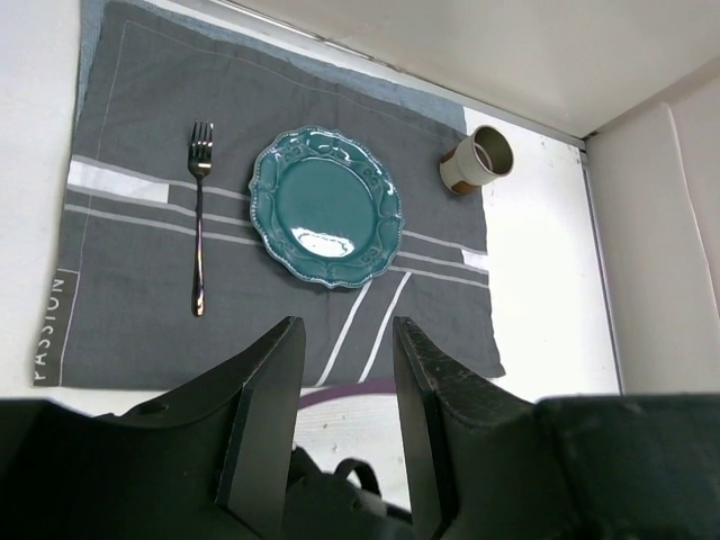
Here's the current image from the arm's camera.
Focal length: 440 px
lens-to-teal plate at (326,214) distance	21 in
sideways offset of the fork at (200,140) from fingertips	left by 7 in
the placemat at (120,329) left or right of hand	left
